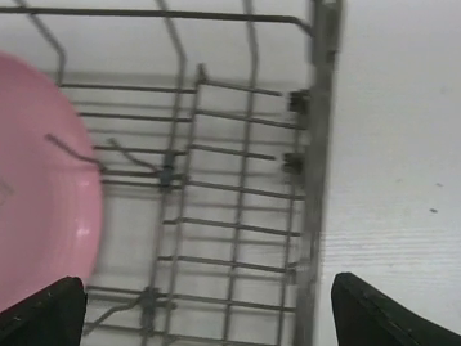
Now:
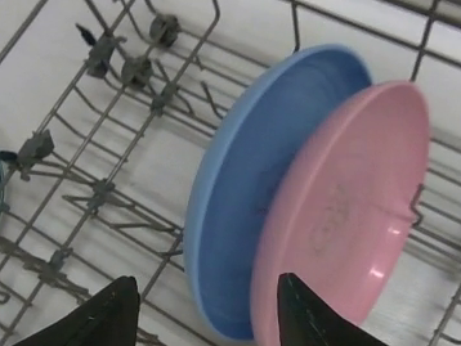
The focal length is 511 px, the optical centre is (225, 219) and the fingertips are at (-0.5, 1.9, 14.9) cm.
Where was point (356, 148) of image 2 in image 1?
out of view
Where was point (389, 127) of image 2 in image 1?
out of view
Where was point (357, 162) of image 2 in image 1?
out of view
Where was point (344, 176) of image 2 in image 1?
out of view
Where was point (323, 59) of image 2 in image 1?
out of view
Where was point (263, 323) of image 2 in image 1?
out of view
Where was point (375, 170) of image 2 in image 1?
[19, 136]
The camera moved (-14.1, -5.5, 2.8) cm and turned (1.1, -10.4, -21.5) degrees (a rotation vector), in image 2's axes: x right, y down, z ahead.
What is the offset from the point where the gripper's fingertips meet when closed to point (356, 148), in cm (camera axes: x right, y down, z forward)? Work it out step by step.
In image 1: out of view, so can't triangulate
Estimated depth ≈ 31.9 cm
Right of the camera = (x - centre x) * depth / focal length = (356 - 225) * 31.9 / 511 = 8.2 cm
Down from the camera = (y - centre y) * depth / focal length = (148 - 219) * 31.9 / 511 = -4.4 cm
Offset = (right, down, depth) - fingertips = (8.2, -4.4, 31.9) - (-0.5, 1.9, 14.9) = (8.7, -6.3, 17.0) cm
Between the fingers? no
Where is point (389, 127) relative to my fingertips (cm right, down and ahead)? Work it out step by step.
In image 1: out of view, so can't triangulate
Estimated depth ≈ 32.3 cm
Right of the camera = (x - centre x) * depth / focal length = (389 - 225) * 32.3 / 511 = 10.4 cm
Down from the camera = (y - centre y) * depth / focal length = (127 - 219) * 32.3 / 511 = -5.8 cm
Offset = (right, down, depth) - fingertips = (10.4, -5.8, 32.3) - (-0.5, 1.9, 14.9) = (10.9, -7.7, 17.4) cm
Between the fingers? no
